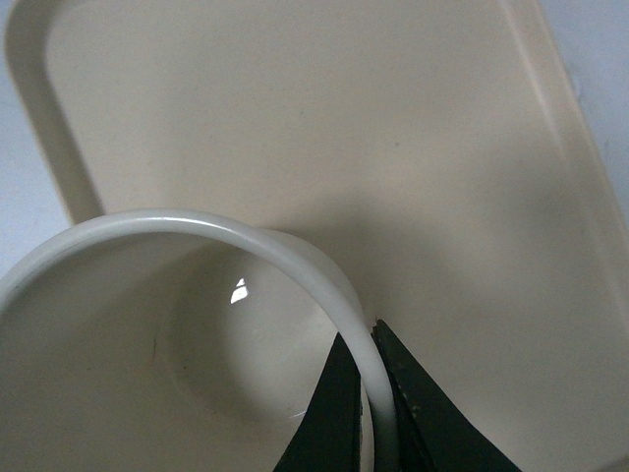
The plate at (324, 129) closer than 4 inches to the lens? Reply YES or NO. NO
distance from camera to the surface at (280, 340)? I need it in inches. 6.5 inches
Guess how far the surface at (440, 230) is from the lens. I need it in inches. 7.0 inches
Find out if the surface at (129, 207) is farther than 5 inches from the camera
Reply YES or NO. YES
The surface at (315, 33) is how far from the plate at (324, 129)? I need it in inches. 1.8 inches
